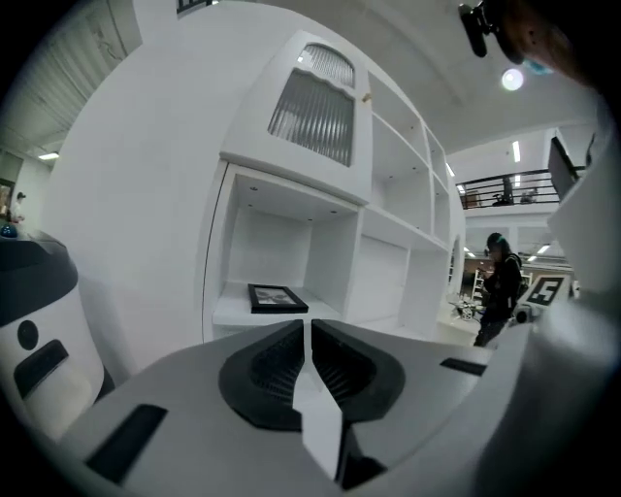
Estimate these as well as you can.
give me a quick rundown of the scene It's a wide fisheye view inside a bright indoor space, with black gripper fingers at the bottom pointing toward a tall white cabinet. A person in dark clothes stands off to the right, and there's an upper level with a railing behind them. Part of a white and dark machine shows at the left edge.
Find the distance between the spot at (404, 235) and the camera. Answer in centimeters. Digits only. 48.3
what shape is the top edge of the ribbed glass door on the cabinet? Curved, like an arch
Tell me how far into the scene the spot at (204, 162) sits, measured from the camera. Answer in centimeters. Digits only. 36.9
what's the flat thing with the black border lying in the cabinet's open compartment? It looks like a black picture frame.
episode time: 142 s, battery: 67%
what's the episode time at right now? The episode time is 142 s.
